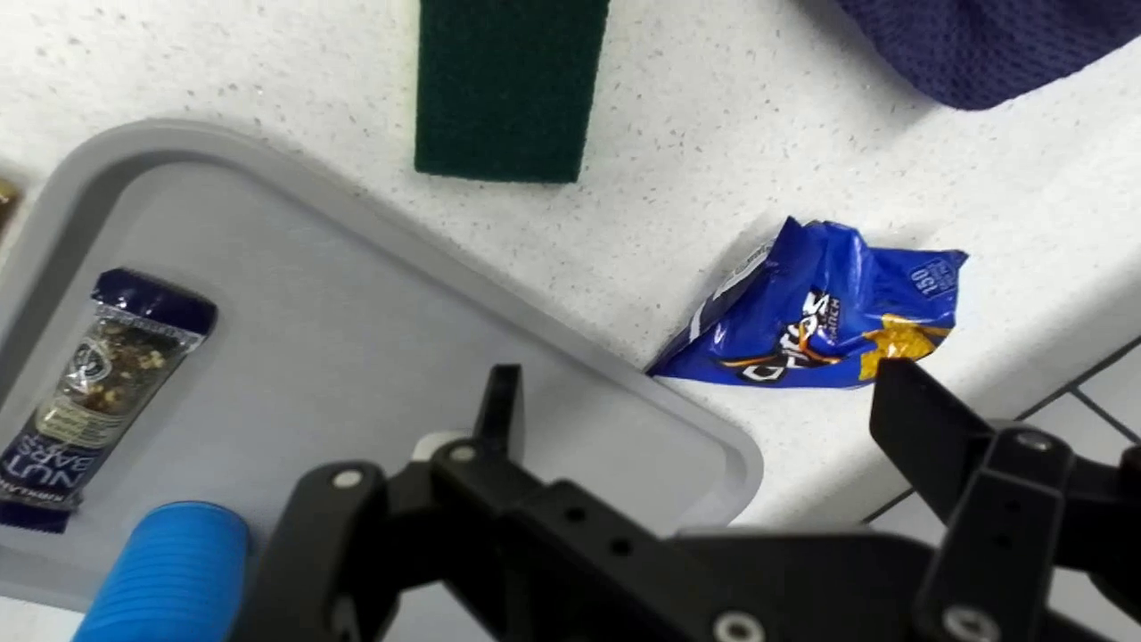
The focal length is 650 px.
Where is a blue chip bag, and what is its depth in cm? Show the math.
Position in the image: (803, 311)
Opposite edges: (709, 295), (955, 323)
Apparent size = √((955 − 709)² + (323 − 295)²) = 248 px
Actual size ≈ 11.5 cm
Depth = focal length × actual size / apparent size = 650 × 11.5 / 248 = 30.1 cm
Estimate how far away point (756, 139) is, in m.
0.310
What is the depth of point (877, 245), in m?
0.361
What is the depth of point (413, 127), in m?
0.275
